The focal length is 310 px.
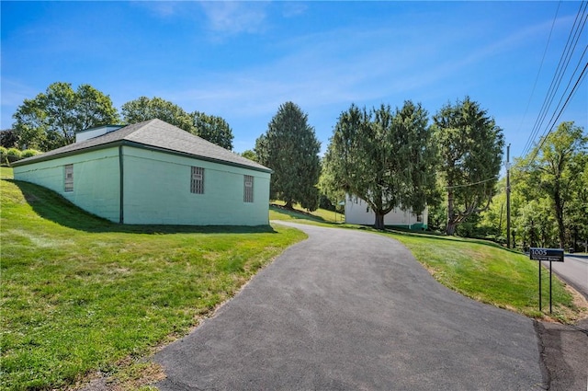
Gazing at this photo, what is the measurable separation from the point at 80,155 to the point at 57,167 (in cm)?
255

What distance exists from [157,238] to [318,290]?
244 inches

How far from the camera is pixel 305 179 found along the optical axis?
40312 mm

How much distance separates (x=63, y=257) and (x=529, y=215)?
47.9 m

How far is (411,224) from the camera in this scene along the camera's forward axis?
1469 inches

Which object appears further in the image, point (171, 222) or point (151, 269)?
point (171, 222)

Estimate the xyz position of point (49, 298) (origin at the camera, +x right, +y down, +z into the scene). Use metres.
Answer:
(-4.39, 1.84, 5.49)

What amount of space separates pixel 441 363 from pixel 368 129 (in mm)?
24768

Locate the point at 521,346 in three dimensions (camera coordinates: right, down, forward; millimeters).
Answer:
(4334, 2871, 5840)

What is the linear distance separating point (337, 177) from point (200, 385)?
25.3 metres

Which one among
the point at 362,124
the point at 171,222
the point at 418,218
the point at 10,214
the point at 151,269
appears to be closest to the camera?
the point at 151,269

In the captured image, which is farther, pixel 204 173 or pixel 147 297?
pixel 204 173

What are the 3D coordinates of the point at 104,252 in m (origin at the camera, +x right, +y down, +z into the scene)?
(-4.98, 1.49, 8.04)

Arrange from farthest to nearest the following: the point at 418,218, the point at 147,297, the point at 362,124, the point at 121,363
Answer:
the point at 418,218, the point at 362,124, the point at 147,297, the point at 121,363

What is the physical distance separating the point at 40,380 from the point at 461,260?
1307 centimetres

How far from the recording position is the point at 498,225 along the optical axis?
2009 inches

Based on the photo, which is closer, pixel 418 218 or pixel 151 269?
pixel 151 269

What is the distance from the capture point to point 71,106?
42.3 metres

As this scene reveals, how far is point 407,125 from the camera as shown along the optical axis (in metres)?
25.9

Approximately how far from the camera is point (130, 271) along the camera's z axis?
7.15 m

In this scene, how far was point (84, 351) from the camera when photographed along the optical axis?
13.8 feet

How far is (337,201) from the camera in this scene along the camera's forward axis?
30.7 meters

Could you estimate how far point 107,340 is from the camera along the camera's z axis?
4551 millimetres
